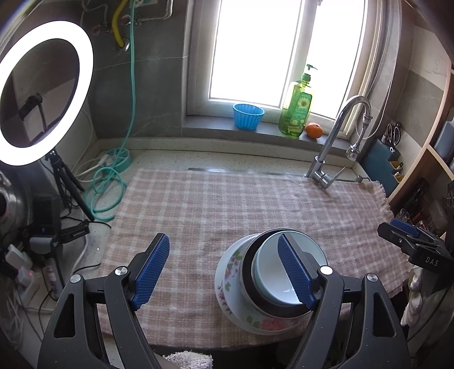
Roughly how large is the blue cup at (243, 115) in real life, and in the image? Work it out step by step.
True size ≈ 9.5 cm
Endpoints: (233, 114), (261, 118)
Size in pixels = sqrt((261 - 233)^2 + (118 - 114)^2) = 28 px
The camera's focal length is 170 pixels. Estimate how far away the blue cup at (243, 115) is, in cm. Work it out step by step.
Depth = focal length * true size / size in pixels = 170 * 9.5 / 28 = 57.7 cm
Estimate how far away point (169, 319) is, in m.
0.227
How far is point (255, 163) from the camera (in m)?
0.600
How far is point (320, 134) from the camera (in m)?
0.599
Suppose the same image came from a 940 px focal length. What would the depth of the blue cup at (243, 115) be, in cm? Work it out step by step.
Depth = focal length * true size / size in pixels = 940 * 9.5 / 28 = 318.9 cm
